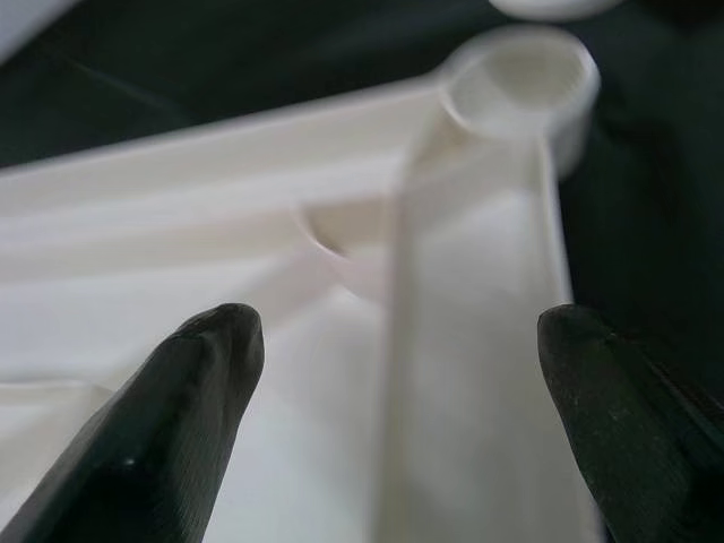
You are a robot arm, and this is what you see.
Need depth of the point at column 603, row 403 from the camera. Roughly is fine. Around 7 cm
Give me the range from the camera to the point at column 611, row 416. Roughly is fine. Around 7 cm
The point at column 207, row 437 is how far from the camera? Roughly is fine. Around 7 cm
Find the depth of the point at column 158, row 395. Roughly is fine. Around 6 cm
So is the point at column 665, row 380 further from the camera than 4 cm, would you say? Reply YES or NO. YES
